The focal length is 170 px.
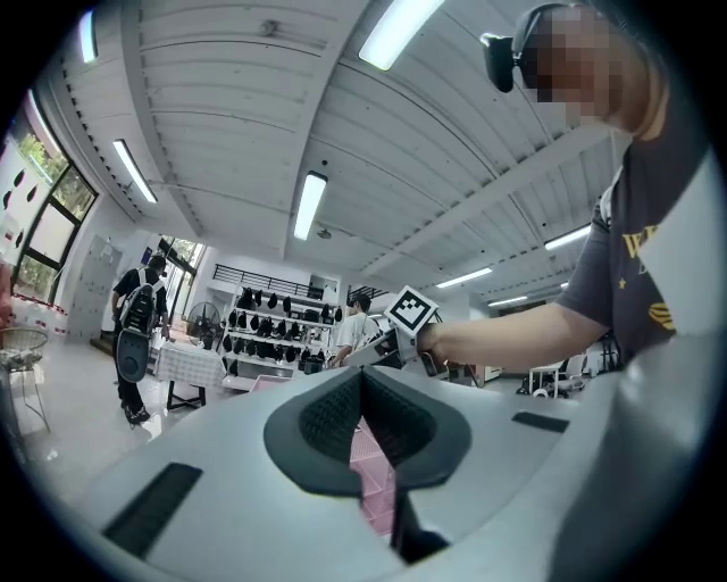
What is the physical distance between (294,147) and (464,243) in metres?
2.83

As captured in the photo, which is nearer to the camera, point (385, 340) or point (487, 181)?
point (385, 340)

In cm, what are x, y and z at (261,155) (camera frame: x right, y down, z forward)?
(-110.0, -144.3, 142.8)

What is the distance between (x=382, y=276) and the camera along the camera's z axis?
4490mm

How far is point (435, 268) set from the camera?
366.3 cm

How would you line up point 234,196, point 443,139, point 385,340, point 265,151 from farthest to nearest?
point 234,196, point 265,151, point 443,139, point 385,340

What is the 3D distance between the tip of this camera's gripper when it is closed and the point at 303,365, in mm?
2666

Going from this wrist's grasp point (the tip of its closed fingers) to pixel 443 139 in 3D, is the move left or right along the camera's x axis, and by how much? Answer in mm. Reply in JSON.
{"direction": "right", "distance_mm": 731}

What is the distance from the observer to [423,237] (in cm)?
247.0

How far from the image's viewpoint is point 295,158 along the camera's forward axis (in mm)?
1295

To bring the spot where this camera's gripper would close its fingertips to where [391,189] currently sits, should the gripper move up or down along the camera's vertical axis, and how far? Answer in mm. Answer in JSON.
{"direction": "up", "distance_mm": 1224}

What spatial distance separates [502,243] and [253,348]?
4600mm

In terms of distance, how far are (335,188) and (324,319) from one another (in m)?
2.30

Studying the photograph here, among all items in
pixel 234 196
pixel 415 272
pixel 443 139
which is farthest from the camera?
pixel 415 272

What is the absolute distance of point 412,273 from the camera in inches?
161.32

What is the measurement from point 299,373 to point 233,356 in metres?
1.12

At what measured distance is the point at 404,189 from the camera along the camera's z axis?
1840 millimetres

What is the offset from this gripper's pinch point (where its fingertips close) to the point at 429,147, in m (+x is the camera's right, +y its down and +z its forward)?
(0.629, -1.387, 1.187)

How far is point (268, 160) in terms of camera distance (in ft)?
4.96

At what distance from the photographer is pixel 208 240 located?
9.386ft

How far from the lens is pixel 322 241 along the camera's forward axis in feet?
10.28

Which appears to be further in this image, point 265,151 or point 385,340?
point 265,151

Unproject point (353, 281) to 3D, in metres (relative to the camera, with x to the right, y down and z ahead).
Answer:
(-0.224, -0.151, 4.202)

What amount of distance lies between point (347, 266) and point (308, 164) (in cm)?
266.1

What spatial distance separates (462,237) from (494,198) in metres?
1.05

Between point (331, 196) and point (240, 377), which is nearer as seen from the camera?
point (331, 196)

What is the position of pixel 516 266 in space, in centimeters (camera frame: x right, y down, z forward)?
(336.8, -45.9, 301.0)
